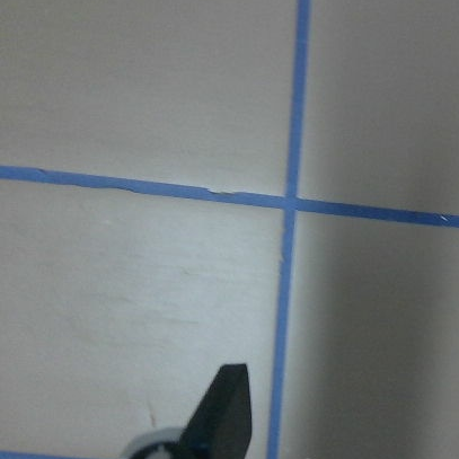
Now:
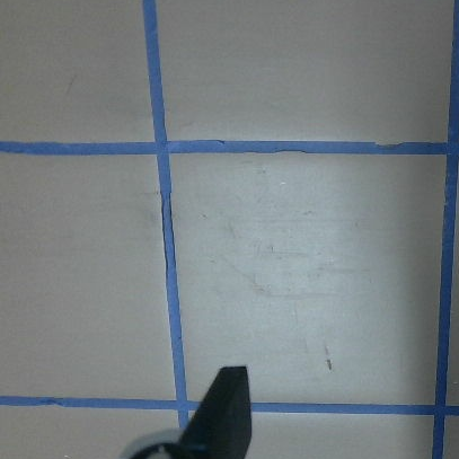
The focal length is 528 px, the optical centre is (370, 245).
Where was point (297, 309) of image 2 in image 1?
[117, 358]
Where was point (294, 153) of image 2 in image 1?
[123, 193]
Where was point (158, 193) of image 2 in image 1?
out of view
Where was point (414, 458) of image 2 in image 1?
out of view
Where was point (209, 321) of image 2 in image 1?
[20, 364]
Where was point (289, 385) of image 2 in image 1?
[104, 438]
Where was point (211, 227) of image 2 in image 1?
[28, 262]
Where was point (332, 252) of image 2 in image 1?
[158, 299]
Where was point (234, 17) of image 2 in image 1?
[66, 47]
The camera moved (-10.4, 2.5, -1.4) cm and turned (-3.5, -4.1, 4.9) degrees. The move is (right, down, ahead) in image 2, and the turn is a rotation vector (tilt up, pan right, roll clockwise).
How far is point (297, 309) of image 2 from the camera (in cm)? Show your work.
Match in image 1: (117, 358)
Lens distortion: small
With the camera's turn undone = (117, 358) rotated by (3.5, 4.1, -4.9) degrees = (173, 340)
Parallax in x = 173 - 297 = -124 px
Pixels from centre = 173 - 370 = -197 px
Depth = (focal length * move right - pixels from centre * move ahead) / parallax = (528 * (-10.4) - (-197) * (-1.4)) / (-124) = (-5491.2 - 275.8) / (-124) = -5767 / (-124) = 46.5 cm
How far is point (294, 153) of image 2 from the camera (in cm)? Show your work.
Match in image 1: (123, 193)
Lens distortion: small
With the camera's turn undone = (123, 193) rotated by (3.5, 4.1, -4.9) degrees = (161, 182)
Parallax in x = 161 - 294 = -133 px
Pixels from centre = 161 - 370 = -209 px
Depth = (focal length * move right - pixels from centre * move ahead) / parallax = (528 * (-10.4) - (-209) * (-1.4)) / (-133) = (-5491.2 - 292.6) / (-133) = -5783.8 / (-133) = 43.5 cm
